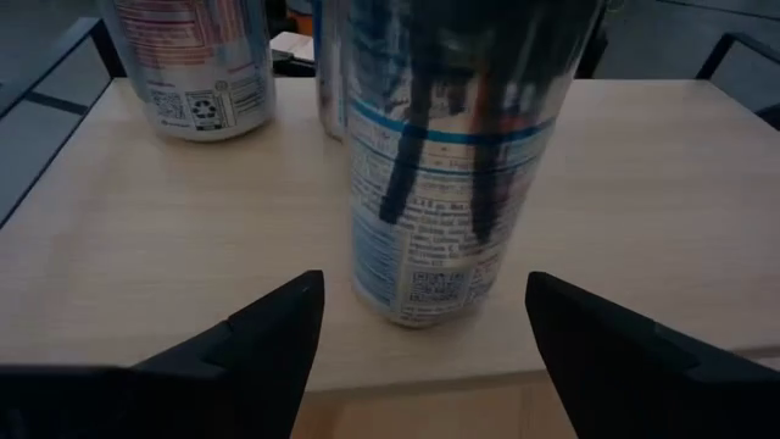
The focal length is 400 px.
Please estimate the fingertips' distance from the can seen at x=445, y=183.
3.7 centimetres
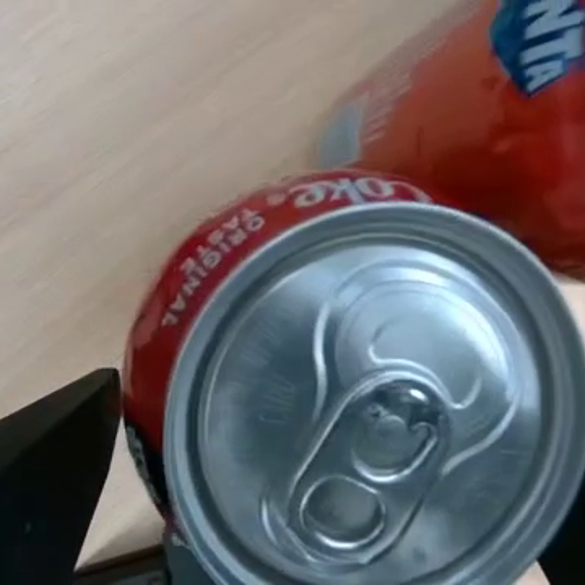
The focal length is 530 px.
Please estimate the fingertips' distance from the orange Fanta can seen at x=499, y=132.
5.9 centimetres
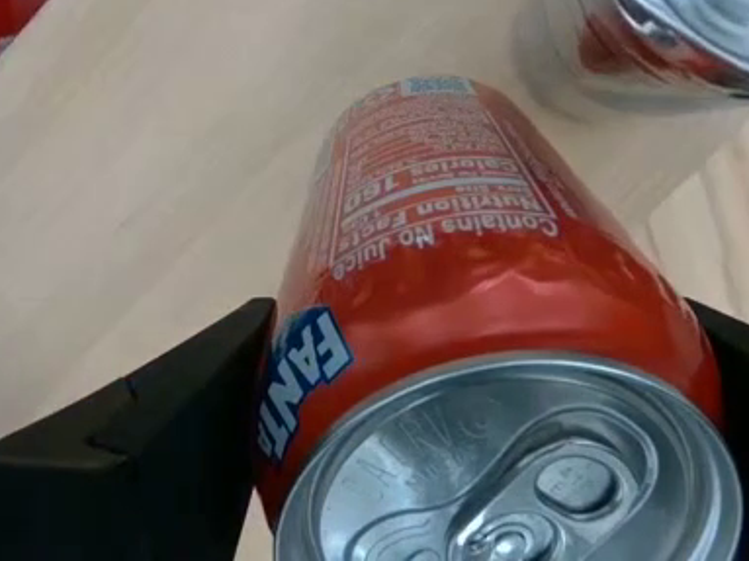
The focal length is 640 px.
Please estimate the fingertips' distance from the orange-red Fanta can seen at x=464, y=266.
3.9 centimetres
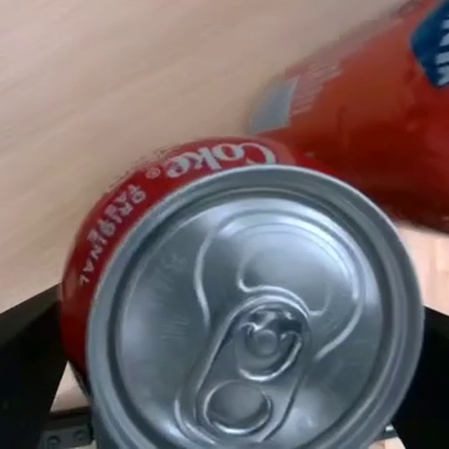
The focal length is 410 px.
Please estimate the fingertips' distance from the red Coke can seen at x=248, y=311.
4.2 centimetres
